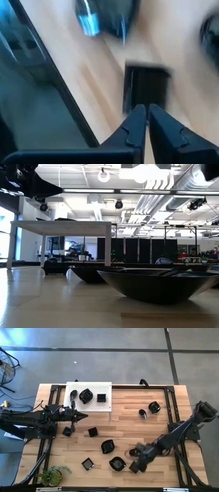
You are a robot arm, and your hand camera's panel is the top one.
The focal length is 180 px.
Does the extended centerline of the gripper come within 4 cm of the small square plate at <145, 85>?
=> Yes
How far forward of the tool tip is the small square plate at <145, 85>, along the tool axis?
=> 3.4 in along the approach axis.
